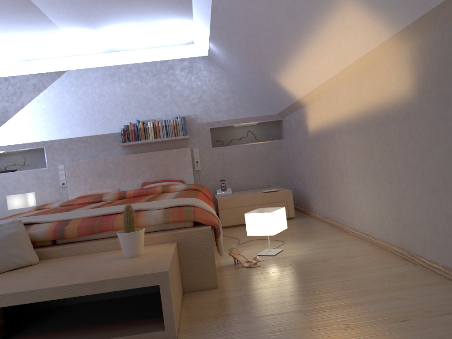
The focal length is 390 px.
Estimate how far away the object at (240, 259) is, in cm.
272.5
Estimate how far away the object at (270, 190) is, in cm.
461.1
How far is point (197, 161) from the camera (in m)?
5.295
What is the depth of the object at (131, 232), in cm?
205.8
